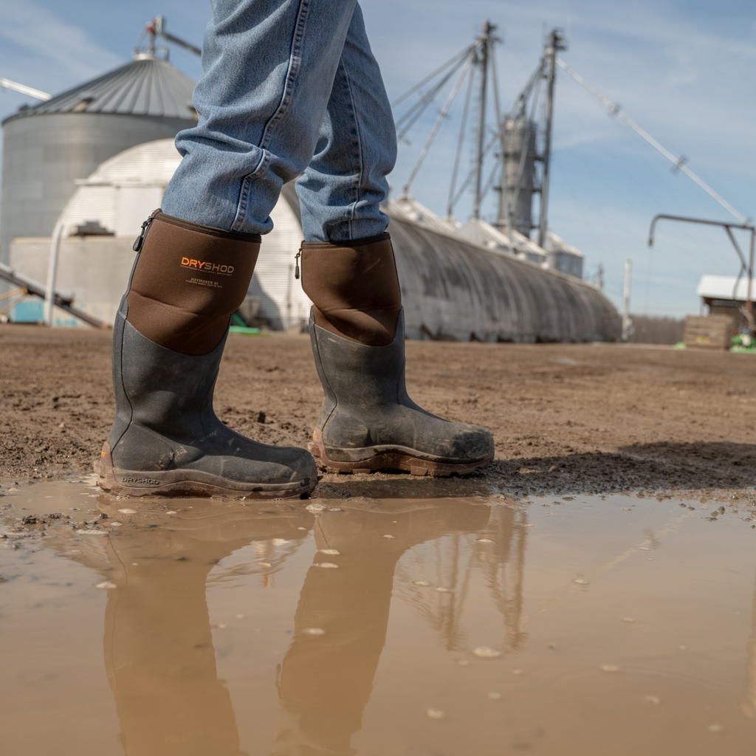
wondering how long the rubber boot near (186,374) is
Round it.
0.4 metres
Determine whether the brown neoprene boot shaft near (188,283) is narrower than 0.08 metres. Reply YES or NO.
NO
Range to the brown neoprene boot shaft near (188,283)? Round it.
1.6 metres
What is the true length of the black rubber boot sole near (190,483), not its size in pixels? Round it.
0.3 metres
